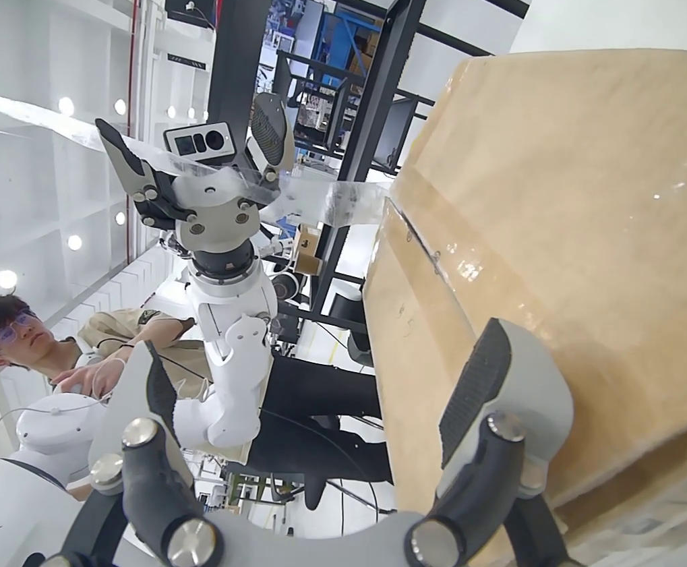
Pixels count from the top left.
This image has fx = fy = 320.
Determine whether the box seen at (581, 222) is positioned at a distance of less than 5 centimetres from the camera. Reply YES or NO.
NO
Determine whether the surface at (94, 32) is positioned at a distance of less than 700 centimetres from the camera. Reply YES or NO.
YES
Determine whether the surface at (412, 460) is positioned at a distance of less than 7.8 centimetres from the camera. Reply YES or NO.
NO
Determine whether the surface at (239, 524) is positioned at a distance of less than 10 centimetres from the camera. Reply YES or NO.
YES
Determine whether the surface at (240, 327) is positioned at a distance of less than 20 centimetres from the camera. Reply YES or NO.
NO
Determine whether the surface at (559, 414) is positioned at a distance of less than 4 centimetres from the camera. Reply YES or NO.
NO
